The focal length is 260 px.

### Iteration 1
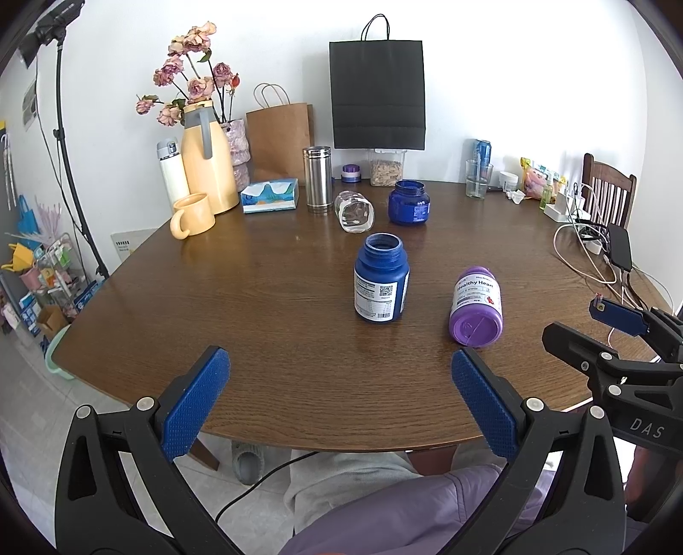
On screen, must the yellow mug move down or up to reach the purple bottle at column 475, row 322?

down

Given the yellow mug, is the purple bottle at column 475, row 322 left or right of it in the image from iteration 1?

right


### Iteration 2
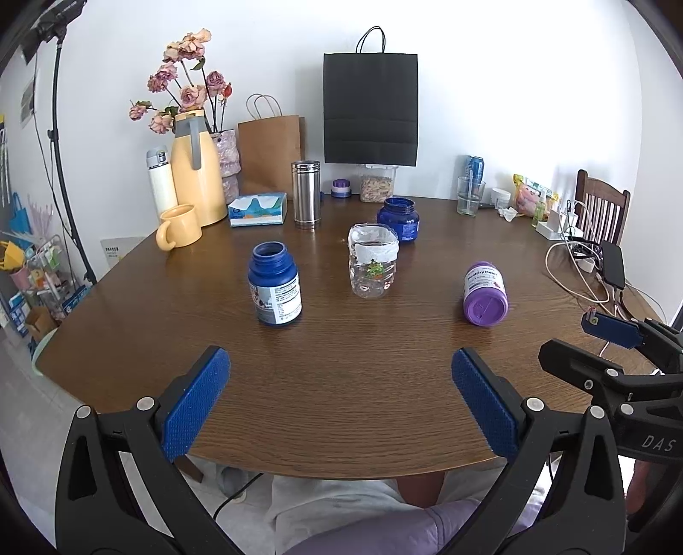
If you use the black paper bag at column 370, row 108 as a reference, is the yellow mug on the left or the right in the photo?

left

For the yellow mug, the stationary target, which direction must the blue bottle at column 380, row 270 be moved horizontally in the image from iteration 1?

left

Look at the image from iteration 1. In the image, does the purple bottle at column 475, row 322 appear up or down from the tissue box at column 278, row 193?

down

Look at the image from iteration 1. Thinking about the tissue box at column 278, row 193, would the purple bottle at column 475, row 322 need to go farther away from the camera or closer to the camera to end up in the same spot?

farther

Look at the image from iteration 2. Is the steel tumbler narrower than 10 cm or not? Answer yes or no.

Yes.

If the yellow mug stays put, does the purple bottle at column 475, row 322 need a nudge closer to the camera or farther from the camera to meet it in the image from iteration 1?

farther

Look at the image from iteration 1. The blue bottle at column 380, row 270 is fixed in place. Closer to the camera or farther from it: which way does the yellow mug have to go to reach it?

closer

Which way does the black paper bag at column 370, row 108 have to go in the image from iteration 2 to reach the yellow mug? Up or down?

down

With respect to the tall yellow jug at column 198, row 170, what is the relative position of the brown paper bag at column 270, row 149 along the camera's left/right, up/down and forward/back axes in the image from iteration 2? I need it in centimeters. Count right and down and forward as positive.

[13.7, -11.8, 16.8]

